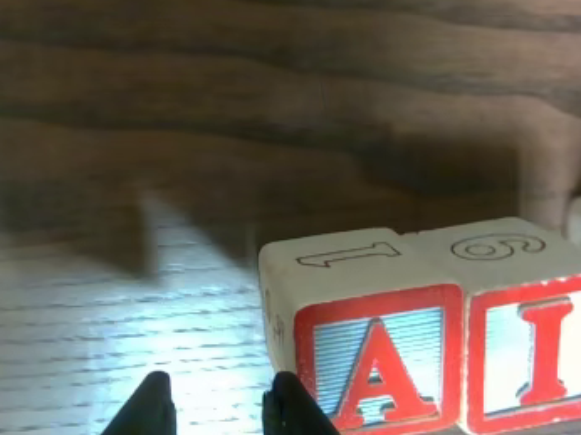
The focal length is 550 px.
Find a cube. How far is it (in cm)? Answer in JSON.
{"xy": [544, 291], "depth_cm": 9.3}
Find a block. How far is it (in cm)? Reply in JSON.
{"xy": [363, 304], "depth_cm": 8.9}
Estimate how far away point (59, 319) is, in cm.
11.5
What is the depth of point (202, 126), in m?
0.11
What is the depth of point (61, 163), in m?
0.11
